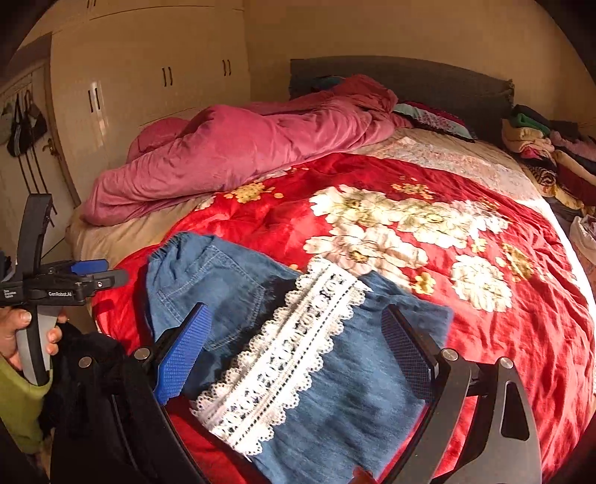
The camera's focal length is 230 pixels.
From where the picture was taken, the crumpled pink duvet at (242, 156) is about 51 centimetres away.
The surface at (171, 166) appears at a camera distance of 45 centimetres.
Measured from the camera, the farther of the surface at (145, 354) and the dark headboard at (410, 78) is the dark headboard at (410, 78).
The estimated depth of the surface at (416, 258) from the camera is 29 centimetres.
